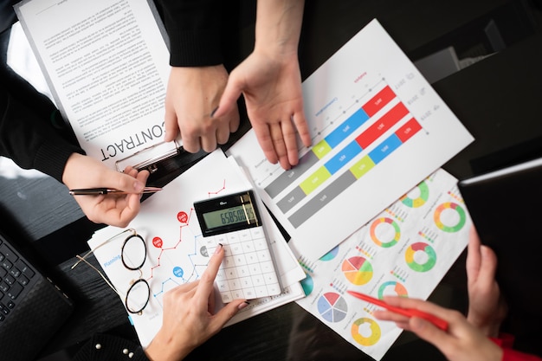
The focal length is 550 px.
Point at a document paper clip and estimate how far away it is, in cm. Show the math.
Pixel: (149, 157)
Edge pixels: (117, 168), (180, 145)
Span in the image = √((180 − 117)² + (168 − 145)²) = 67 px
Real span ≈ 9.7 cm
Depth = focal length × real span ÷ span in the image = 550 × 9.7 ÷ 67 = 79.6 cm
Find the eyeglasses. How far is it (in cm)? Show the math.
Pixel: (131, 263)
Edge pixels: (118, 234), (141, 313)
Span in the image = √((141 − 118)² + (313 − 234)²) = 82 px
Real span ≈ 12.3 cm
Depth = focal length × real span ÷ span in the image = 550 × 12.3 ÷ 82 = 82.5 cm
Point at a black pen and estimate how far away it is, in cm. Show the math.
Pixel: (108, 191)
Edge pixels: (69, 192), (161, 190)
Span in the image = √((161 − 69)² + (192 − 190)²) = 92 px
Real span ≈ 12.8 cm
Depth = focal length × real span ÷ span in the image = 550 × 12.8 ÷ 92 = 76.5 cm
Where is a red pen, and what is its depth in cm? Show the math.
Pixel: (403, 310)
Edge pixels: (346, 291), (447, 325)
Span in the image = √((447 − 346)² + (325 − 291)²) = 107 px
Real span ≈ 12.1 cm
Depth = focal length × real span ÷ span in the image = 550 × 12.1 ÷ 107 = 62.2 cm
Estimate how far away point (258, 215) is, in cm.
77.7
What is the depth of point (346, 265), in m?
0.767
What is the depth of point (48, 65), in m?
0.816
